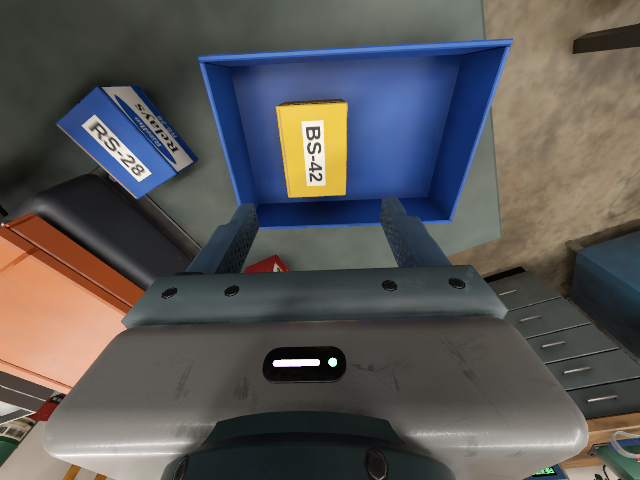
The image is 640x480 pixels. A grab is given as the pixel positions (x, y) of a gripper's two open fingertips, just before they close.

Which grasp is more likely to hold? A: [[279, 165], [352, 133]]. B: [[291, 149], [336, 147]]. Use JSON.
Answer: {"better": "A", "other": "too_narrow"}

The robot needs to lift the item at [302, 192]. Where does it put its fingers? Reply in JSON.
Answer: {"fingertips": [[275, 150], [353, 145]]}

